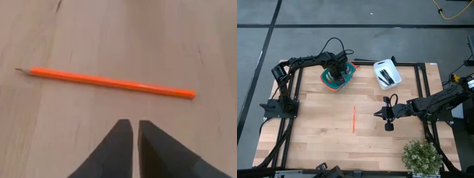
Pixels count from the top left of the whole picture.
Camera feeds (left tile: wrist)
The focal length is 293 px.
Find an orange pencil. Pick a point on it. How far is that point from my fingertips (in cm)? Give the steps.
Where the fingertips would meet: pixel (138, 138), depth ≈ 10.9 cm
Orange pencil: pixel (110, 82), depth ≈ 28.1 cm
Ahead = object depth - fingertip depth = 28.1 - 10.9 = 17.2 cm
Right of the fingertips ≈ -1.0 cm
Down from the fingertips ≈ -2.5 cm
Distance = sqrt(ahead^2 + right^2 + down^2) = sqrt(17.2^2 + (-1.0)^2 + (-2.5)^2) = 17.4 cm
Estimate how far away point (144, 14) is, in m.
0.352
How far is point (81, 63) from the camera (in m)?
0.295
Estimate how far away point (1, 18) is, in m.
0.317
